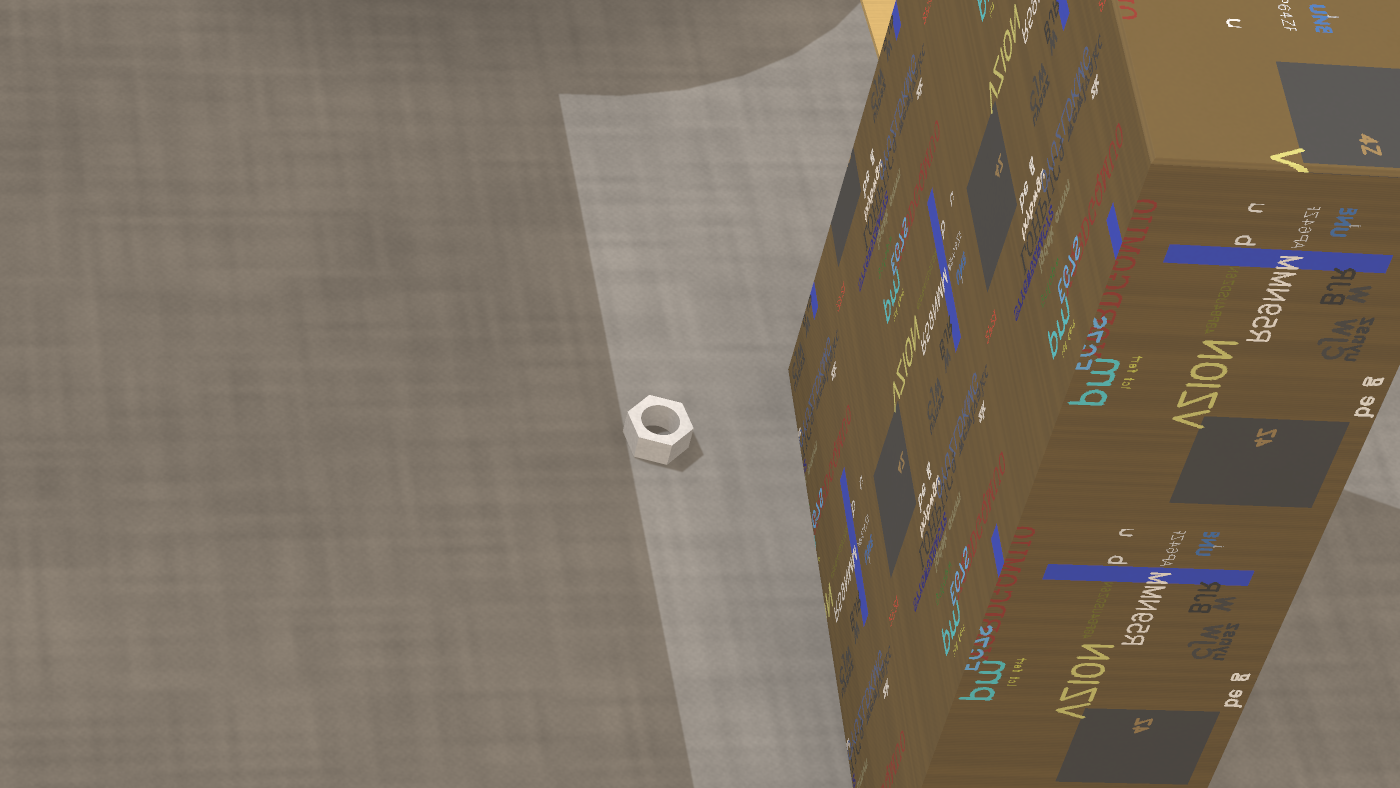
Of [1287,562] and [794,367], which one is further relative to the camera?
[794,367]

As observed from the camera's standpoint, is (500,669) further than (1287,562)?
Yes

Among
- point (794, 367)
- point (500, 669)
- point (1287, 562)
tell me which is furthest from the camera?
point (794, 367)

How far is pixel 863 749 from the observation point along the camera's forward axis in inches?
33.33

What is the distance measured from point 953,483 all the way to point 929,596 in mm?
26

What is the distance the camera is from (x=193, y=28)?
0.968 m

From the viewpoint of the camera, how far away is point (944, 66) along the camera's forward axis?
0.805 m

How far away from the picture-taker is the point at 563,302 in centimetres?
93.1

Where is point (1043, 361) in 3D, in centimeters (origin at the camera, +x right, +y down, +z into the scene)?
(6.0, -0.6, 73.0)

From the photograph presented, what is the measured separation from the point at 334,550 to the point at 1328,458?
23.3 cm

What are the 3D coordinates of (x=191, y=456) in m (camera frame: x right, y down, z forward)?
(-0.108, 0.013, 0.882)

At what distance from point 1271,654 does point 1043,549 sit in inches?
6.54

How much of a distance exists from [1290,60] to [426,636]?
0.251 m

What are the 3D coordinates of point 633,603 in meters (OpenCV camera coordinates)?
(-0.014, 0.044, 0.877)

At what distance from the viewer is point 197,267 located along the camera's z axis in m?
0.918

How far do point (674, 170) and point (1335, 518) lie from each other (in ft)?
0.564

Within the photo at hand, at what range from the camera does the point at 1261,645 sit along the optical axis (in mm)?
777

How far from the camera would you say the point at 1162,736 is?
796 millimetres

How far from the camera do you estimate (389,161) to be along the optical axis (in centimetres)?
95.0

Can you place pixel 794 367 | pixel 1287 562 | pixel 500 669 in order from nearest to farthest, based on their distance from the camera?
pixel 1287 562 → pixel 500 669 → pixel 794 367

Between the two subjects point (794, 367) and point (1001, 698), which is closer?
point (1001, 698)

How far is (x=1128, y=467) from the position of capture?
73.3 centimetres

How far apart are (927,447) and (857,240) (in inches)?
3.03
